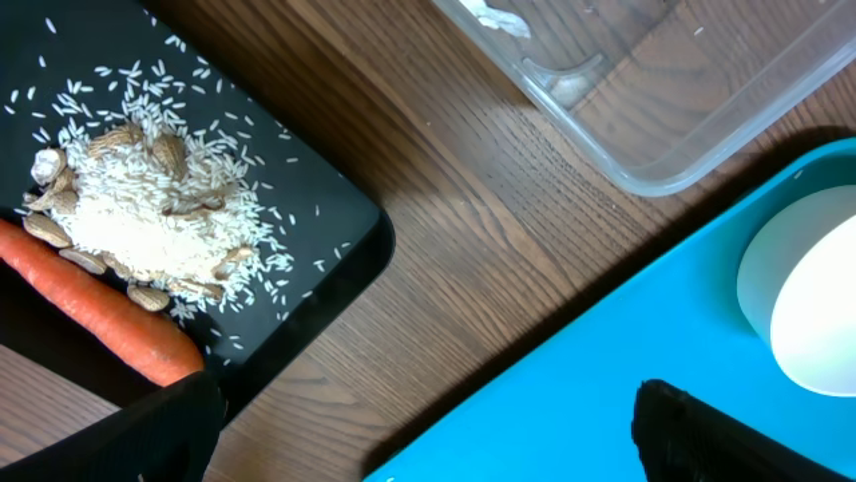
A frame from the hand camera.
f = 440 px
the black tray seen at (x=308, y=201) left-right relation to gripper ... left
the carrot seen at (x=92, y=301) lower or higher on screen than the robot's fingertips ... higher
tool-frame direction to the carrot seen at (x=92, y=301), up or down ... down
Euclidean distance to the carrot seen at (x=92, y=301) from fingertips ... 23 cm
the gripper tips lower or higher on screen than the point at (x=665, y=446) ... higher
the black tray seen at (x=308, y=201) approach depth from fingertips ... 15 cm
